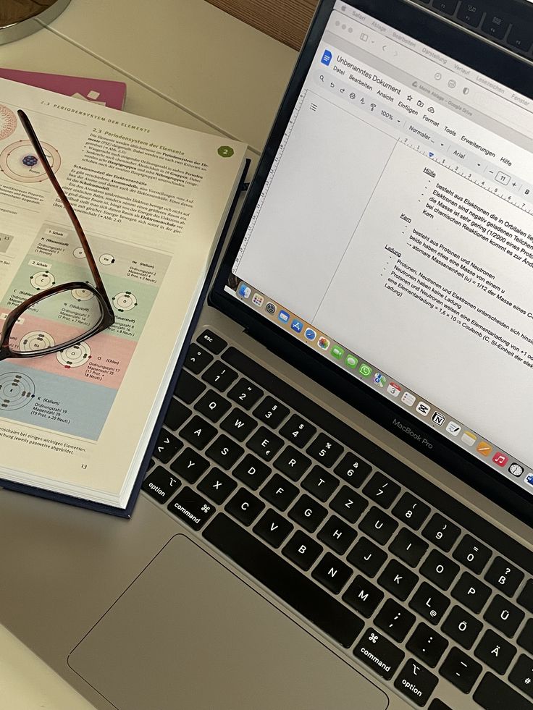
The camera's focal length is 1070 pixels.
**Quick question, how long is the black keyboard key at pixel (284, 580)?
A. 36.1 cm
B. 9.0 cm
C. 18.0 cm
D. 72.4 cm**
B.

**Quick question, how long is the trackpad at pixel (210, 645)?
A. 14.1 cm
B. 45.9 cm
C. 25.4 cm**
A.

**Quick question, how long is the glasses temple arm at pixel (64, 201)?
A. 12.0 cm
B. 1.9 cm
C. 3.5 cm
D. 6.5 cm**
A.

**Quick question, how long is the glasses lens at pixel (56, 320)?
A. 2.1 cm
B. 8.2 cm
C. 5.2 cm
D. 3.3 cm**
C.

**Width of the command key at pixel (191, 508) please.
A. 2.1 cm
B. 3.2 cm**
A.

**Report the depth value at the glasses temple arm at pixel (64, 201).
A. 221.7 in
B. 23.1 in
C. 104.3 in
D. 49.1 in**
B.

